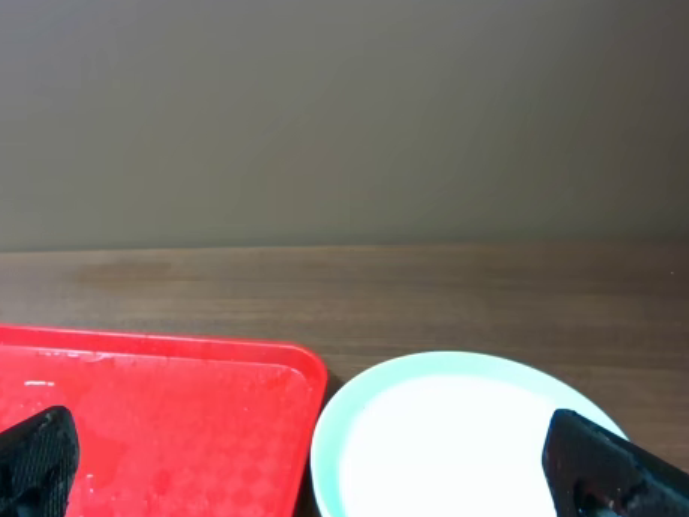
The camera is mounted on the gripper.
in the picture how much farther away point (566, 71) is than point (593, 353)
Answer in cm. Answer in JSON.
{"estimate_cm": 13.8}
in the picture how much farther away point (493, 80) is than point (604, 435)
Answer in cm. Answer in JSON.
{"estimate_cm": 48.2}
in the picture how much farther away point (350, 390) is than point (8, 439)
Answer in cm. Answer in JSON.
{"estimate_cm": 26.7}
Looking at this photo, what's the depth of point (518, 472)? Answer in cm. Answer in JSON.
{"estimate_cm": 30.7}
